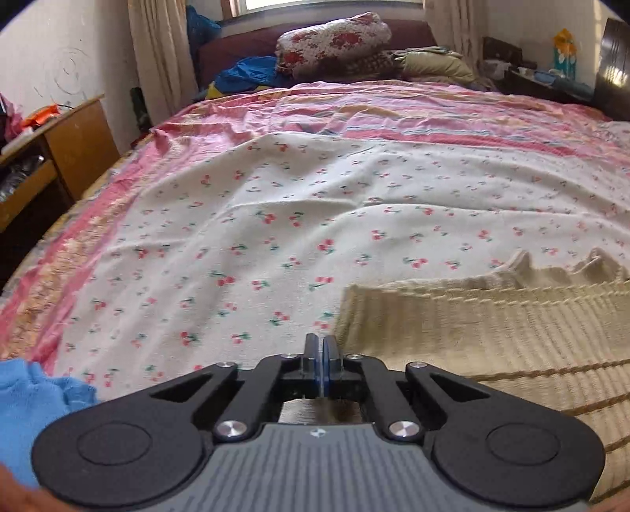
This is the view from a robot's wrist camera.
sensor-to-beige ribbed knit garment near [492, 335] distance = 14.8 cm
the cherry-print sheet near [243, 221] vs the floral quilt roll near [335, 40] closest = the cherry-print sheet
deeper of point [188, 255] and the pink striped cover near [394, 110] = the pink striped cover near [394, 110]
